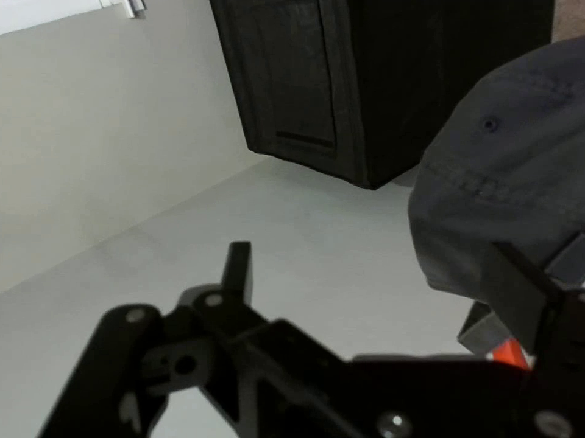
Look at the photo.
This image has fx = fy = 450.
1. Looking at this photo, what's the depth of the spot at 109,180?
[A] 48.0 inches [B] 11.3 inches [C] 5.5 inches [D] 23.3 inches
A
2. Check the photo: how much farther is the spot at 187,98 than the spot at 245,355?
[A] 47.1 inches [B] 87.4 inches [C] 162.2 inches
A
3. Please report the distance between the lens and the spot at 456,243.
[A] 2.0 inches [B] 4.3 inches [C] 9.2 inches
C
